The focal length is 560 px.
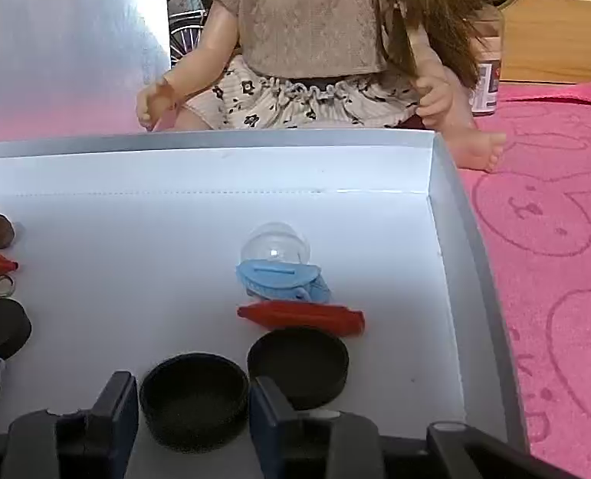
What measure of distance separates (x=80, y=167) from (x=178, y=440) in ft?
0.605

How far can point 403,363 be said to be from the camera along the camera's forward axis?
191mm

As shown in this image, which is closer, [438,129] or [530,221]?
[530,221]

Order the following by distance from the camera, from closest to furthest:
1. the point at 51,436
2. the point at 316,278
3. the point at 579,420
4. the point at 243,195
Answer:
the point at 51,436 < the point at 579,420 < the point at 316,278 < the point at 243,195

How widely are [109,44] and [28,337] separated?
0.720ft

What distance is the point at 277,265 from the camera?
0.745 feet

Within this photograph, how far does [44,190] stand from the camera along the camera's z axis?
296 mm

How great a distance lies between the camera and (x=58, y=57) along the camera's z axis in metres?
0.344

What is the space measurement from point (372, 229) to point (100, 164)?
147mm

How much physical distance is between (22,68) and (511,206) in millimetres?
316

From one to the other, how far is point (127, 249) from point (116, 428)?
161mm

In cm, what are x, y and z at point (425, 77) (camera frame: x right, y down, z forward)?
(7.3, -8.7, 29.9)

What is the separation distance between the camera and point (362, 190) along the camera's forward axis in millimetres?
281

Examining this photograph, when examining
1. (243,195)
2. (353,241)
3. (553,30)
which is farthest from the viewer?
(553,30)

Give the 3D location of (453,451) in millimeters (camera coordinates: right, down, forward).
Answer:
(25, 32, 82)

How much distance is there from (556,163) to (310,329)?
20.7cm

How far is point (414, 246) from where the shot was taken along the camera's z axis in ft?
0.804

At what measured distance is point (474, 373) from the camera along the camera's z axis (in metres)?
0.169

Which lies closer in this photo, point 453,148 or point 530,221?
point 530,221

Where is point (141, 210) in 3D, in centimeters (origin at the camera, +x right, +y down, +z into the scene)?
(-7.6, -1.5, 27.6)

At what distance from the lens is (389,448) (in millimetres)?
93

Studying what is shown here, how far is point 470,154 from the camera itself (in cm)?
30.1

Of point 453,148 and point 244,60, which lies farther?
point 244,60
